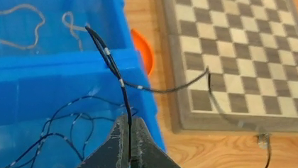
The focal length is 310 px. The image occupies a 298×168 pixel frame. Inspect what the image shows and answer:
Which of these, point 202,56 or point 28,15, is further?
point 202,56

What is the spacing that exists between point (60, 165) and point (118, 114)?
0.096 metres

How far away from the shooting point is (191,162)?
403 mm

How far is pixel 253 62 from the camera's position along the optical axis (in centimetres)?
49.0

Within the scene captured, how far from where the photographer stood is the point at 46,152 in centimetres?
33.2

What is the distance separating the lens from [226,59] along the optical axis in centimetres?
47.2

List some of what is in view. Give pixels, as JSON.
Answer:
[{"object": "thin black cable", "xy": [111, 60]}]

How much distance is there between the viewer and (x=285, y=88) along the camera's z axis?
49.4 centimetres

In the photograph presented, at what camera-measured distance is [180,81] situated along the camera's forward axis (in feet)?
1.387

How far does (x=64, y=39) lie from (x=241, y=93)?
0.859 ft

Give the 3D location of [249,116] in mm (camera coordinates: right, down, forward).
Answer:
(142, 45, 442)

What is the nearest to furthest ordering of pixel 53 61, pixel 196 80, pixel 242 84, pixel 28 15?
pixel 53 61
pixel 28 15
pixel 196 80
pixel 242 84

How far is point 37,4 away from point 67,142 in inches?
7.23

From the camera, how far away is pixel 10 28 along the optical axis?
378 mm

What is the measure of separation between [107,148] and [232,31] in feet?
1.450

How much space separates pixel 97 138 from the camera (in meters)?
0.362

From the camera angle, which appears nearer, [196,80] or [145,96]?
[145,96]

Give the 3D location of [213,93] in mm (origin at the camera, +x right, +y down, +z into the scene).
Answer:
(89, 13, 435)
